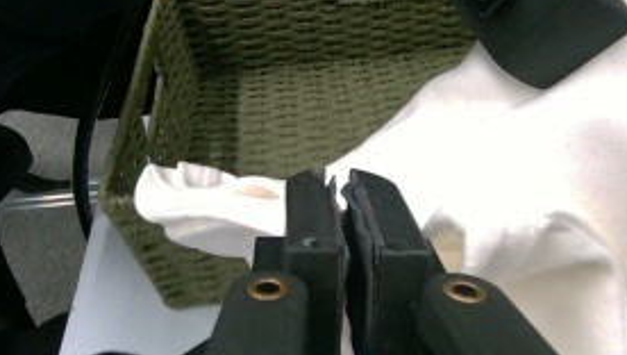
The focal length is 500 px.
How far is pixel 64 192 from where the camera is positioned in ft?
4.157

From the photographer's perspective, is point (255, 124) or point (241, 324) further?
point (255, 124)

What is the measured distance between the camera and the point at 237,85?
0.484 m

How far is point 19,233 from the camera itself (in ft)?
3.999

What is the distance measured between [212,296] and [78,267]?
963mm

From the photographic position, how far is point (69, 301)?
1.092 metres

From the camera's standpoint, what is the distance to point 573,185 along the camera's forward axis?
0.279 ft

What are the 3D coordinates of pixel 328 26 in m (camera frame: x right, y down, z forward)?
(0.013, -0.143, 0.466)

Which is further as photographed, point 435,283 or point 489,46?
point 489,46

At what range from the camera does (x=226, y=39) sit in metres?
0.467

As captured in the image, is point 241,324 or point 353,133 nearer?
point 241,324

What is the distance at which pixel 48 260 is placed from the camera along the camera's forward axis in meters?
1.165

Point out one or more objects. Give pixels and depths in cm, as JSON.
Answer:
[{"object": "cloth", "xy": [603, 183], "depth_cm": 8.3}, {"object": "woven green basket", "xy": [296, 71], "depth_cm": 49.3}]

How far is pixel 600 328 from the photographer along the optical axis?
0.288 ft

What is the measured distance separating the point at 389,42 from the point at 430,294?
444mm

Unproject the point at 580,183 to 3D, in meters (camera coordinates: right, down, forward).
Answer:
(0.044, 0.001, 0.085)

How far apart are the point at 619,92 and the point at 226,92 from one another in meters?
0.417
